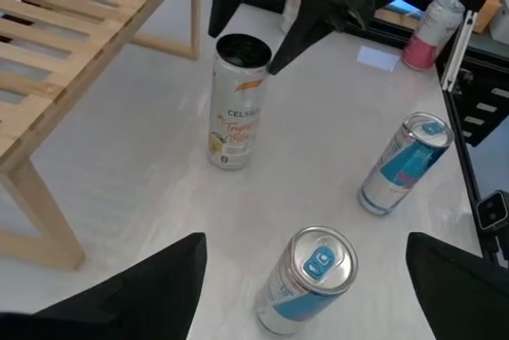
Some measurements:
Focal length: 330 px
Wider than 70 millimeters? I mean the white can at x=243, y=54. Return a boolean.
false
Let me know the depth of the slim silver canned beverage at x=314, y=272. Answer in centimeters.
22.3 centimeters
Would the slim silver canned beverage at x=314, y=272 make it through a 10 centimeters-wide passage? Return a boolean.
true
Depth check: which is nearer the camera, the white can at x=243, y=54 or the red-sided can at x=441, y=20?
the white can
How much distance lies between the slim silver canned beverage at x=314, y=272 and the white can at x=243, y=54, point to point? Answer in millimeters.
213 millimeters
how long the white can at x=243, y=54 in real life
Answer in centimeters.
15.8 centimeters
